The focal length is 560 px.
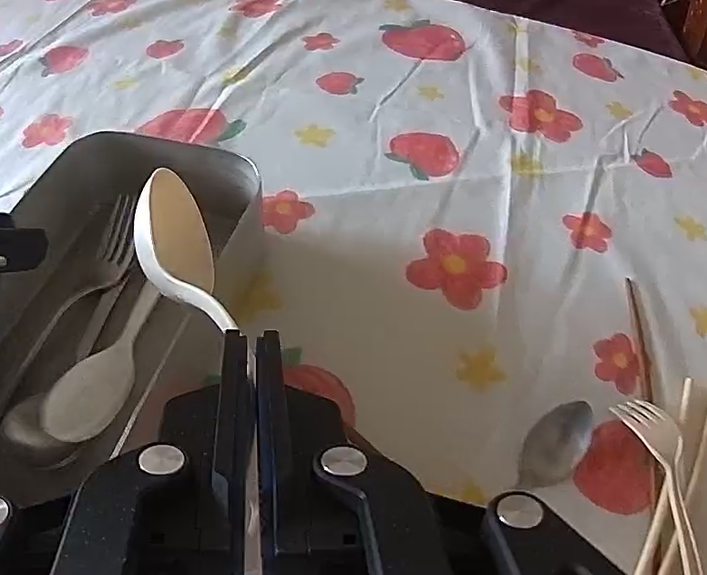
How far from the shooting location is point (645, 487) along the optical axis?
239 mm

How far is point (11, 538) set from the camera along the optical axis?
6.2 cm

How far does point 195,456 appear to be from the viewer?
0.088 metres

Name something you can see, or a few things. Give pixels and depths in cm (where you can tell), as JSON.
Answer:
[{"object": "metal spoon", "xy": [555, 445], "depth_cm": 25.2}, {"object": "white fork", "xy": [650, 426], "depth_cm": 25.9}, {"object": "white plastic spoon", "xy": [174, 235]}, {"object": "brown chopstick", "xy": [641, 335], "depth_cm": 29.3}]

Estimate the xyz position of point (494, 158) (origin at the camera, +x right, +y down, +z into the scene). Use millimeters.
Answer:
(100, -87, 378)

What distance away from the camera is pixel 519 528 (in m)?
0.072

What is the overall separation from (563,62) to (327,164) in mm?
274

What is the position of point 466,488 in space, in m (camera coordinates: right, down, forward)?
(0.053, 0.091, 0.240)

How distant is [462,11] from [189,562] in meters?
0.572

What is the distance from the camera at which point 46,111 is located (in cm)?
39.4

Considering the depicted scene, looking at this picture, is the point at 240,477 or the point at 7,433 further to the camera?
the point at 7,433

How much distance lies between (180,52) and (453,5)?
0.949 ft

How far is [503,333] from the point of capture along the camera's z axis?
0.292m

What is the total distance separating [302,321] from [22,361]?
0.151 m

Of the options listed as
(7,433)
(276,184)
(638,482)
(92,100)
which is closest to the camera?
(7,433)

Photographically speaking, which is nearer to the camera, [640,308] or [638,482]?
[638,482]

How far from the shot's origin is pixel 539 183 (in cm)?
36.5

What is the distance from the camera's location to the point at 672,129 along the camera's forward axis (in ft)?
1.381
